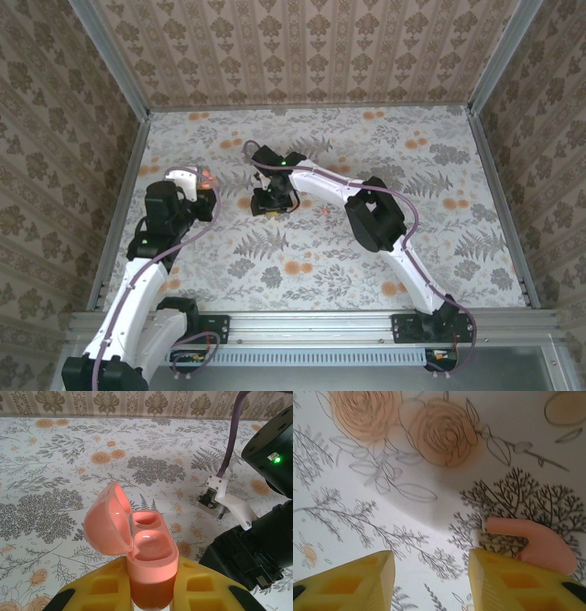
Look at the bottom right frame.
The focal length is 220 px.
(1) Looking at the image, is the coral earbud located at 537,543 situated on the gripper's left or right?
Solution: Right
